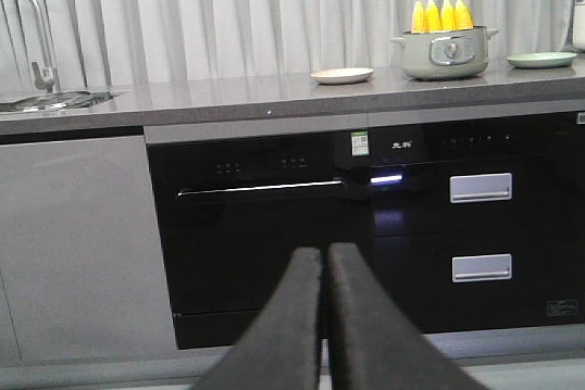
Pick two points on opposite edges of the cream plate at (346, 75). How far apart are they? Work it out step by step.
Actual size ≈ 17.1 cm
Edges: (314, 78), (371, 73)
Apparent size = √((371 − 314)² + (78 − 73)²) = 57 px
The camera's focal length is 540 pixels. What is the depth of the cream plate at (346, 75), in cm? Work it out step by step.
Depth = focal length × actual size / apparent size = 540 × 17.1 / 57 = 162.0 cm
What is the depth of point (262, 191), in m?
1.437
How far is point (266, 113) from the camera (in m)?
1.392
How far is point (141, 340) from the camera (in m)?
1.562
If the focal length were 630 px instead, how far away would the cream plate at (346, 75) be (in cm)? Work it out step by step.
Depth = focal length × actual size / apparent size = 630 × 17.1 / 57 = 189.0 cm
